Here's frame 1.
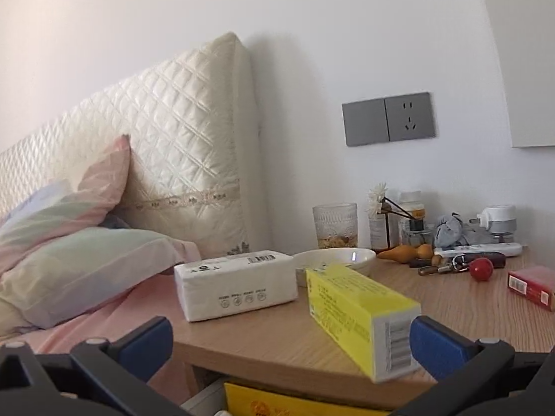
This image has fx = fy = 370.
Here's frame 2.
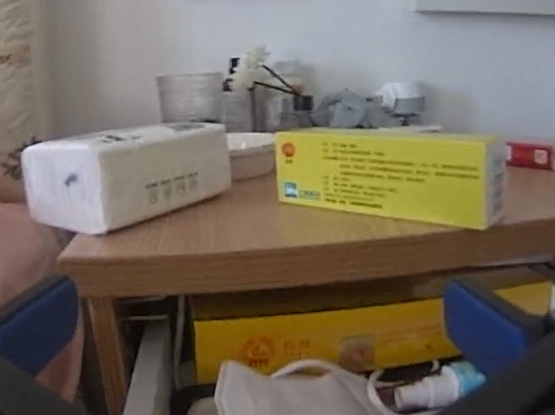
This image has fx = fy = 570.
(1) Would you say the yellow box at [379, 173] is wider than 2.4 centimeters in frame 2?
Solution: Yes
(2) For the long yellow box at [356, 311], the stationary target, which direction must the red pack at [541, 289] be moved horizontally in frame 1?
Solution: left
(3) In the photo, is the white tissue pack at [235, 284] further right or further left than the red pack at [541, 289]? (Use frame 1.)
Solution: left
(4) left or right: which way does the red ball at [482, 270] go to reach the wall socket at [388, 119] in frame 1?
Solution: left
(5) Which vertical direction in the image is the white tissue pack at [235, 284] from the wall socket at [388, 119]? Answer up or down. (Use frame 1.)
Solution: down
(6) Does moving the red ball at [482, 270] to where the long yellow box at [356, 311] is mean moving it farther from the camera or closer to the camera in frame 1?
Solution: closer
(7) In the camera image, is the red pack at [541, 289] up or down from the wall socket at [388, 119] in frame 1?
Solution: down
